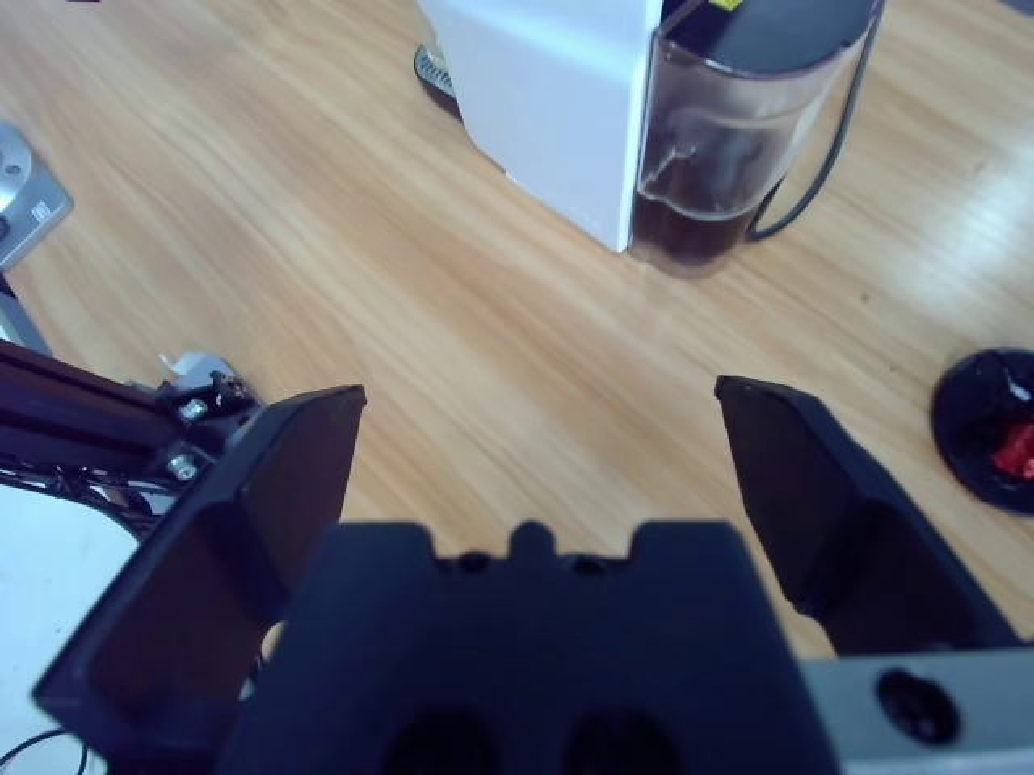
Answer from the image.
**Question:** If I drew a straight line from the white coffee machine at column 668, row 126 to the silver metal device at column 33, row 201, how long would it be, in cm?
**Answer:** 60.6 centimetres

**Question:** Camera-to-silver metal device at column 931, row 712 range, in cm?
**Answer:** 4.8 centimetres

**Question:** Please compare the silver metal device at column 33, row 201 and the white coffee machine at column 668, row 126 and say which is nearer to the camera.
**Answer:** The white coffee machine

